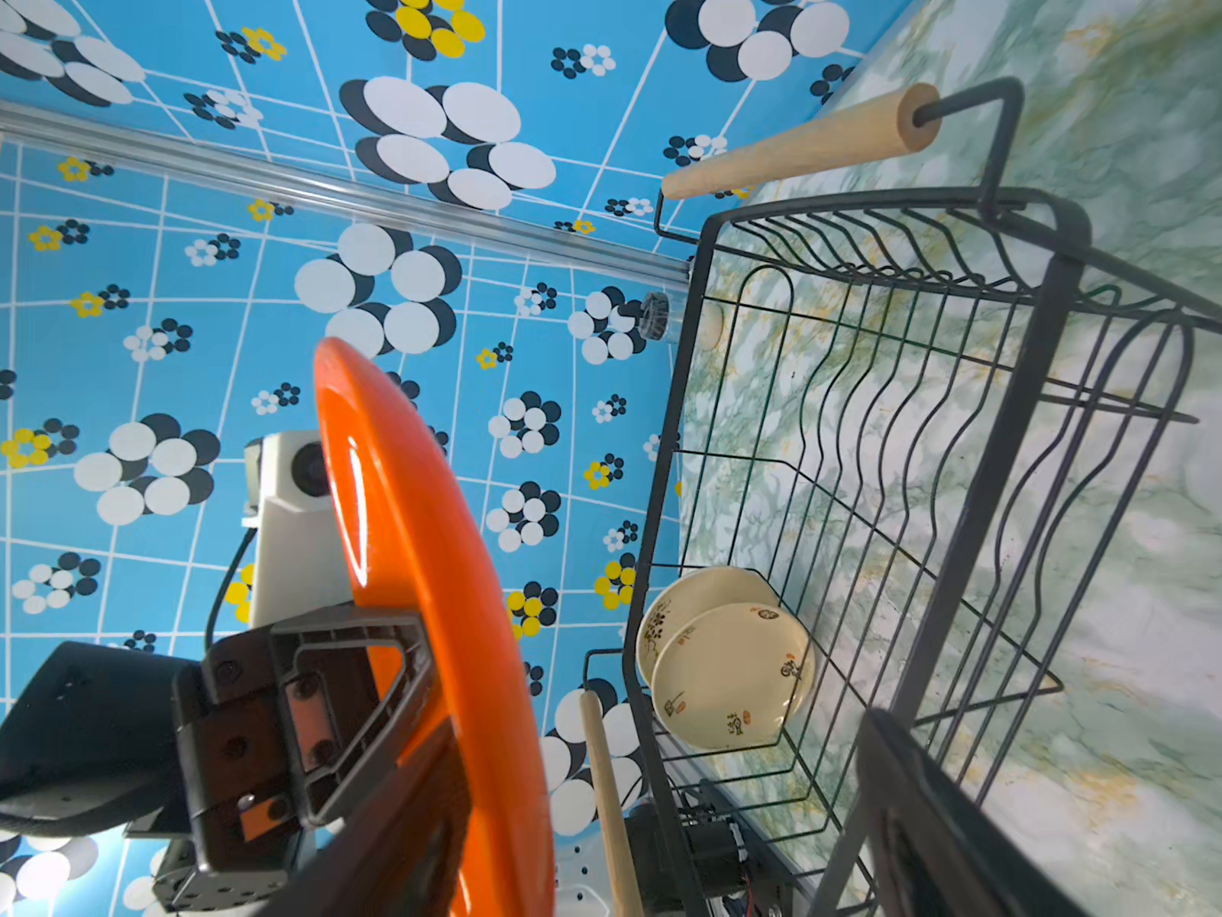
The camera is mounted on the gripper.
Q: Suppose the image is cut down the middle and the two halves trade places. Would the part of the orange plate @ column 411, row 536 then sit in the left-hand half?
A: No.
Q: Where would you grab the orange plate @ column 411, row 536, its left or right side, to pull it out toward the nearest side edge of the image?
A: Left.
